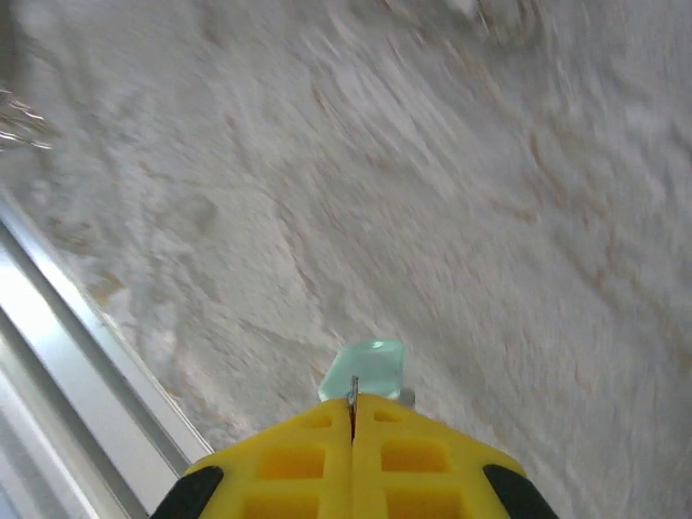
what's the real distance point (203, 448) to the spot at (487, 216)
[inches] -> 7.4
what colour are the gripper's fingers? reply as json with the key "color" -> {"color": "yellow"}
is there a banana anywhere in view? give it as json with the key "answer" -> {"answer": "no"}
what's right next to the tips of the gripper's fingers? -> a pale blue-green shiny object
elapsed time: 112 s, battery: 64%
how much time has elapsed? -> 112 s
